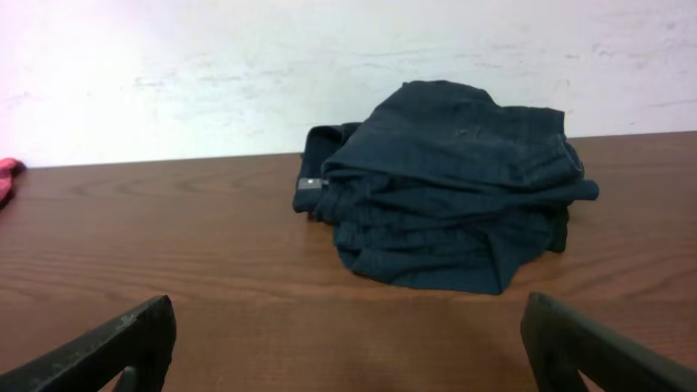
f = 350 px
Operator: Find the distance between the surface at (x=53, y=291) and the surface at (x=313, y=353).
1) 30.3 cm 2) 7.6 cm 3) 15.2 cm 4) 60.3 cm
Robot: 1
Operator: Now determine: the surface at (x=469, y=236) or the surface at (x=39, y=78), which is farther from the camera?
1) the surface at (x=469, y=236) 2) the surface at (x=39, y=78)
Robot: 2
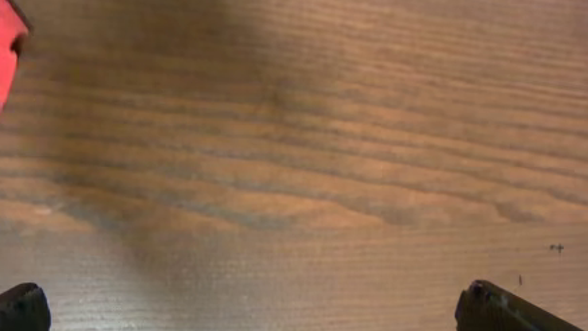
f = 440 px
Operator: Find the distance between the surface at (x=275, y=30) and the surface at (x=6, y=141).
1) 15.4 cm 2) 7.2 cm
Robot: 1
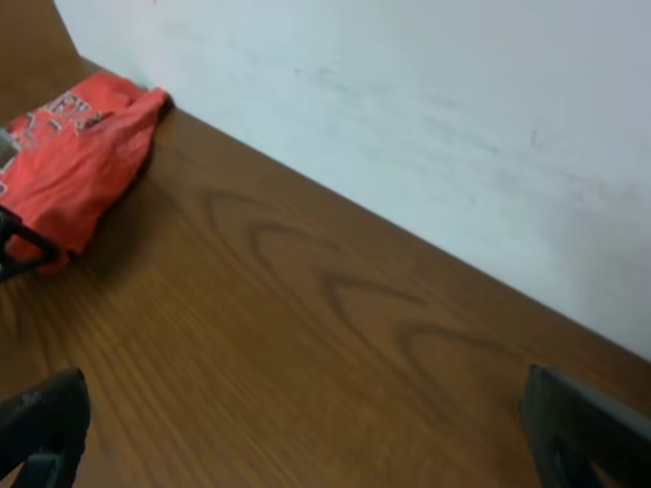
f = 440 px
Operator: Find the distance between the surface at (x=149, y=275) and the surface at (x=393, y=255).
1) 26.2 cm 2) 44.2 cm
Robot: 1
